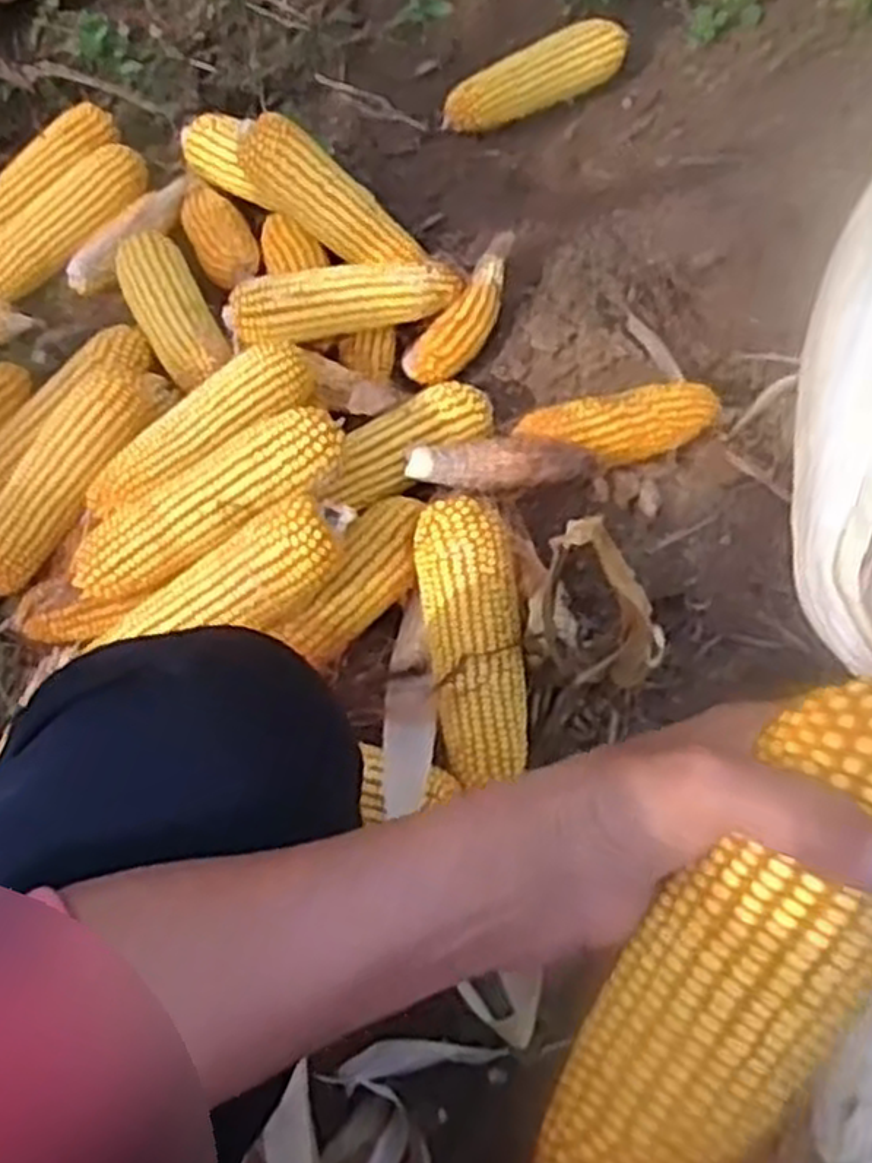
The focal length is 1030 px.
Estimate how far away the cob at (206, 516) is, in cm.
72.5
